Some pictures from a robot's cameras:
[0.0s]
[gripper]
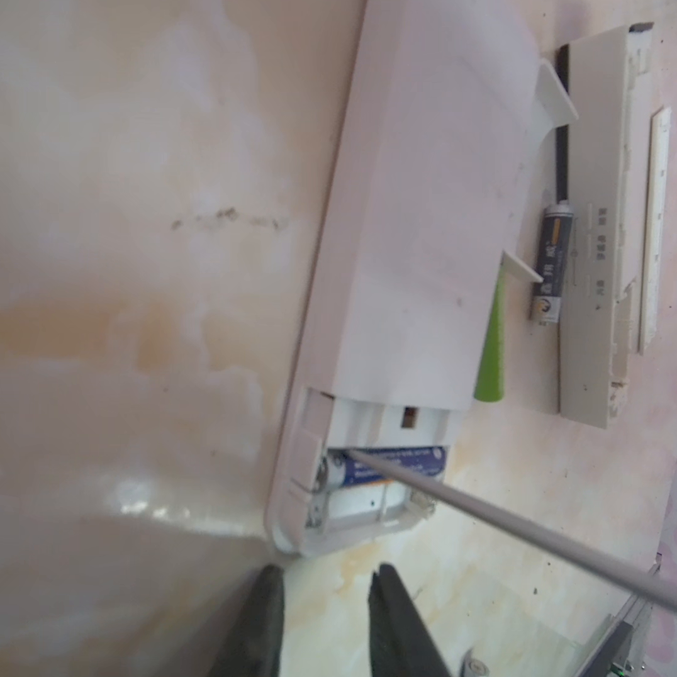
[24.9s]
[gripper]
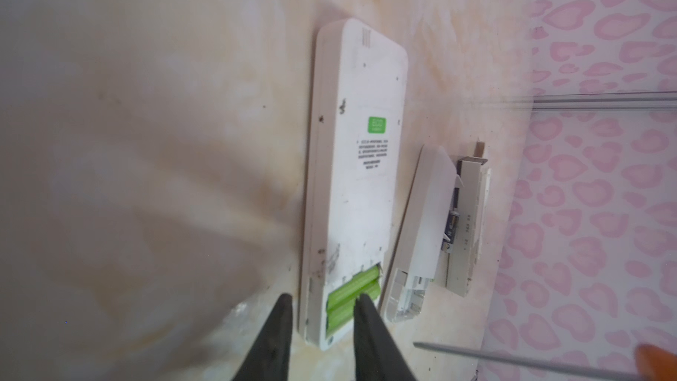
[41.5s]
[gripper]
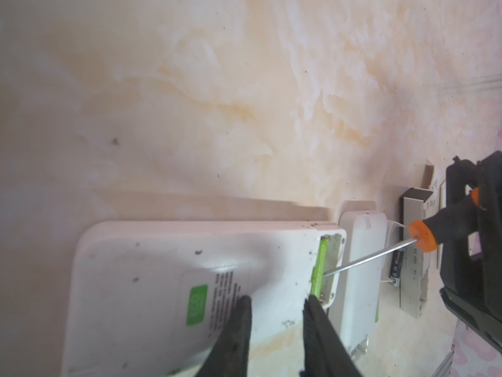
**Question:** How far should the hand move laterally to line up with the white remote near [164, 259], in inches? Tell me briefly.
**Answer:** 1.5 inches to the left.

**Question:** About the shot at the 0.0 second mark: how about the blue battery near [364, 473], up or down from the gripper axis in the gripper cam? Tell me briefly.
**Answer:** Up, in the camera frame.

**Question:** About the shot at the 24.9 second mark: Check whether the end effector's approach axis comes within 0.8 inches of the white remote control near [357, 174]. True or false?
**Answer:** False

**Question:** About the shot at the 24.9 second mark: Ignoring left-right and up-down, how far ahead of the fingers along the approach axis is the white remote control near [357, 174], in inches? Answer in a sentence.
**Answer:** That'd be 1.4 inches.

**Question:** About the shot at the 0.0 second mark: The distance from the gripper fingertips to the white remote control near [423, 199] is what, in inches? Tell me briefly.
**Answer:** 3.3 inches.

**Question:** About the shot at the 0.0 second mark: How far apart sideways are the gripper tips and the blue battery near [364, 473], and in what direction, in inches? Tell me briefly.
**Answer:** About 0.4 inches to the right.

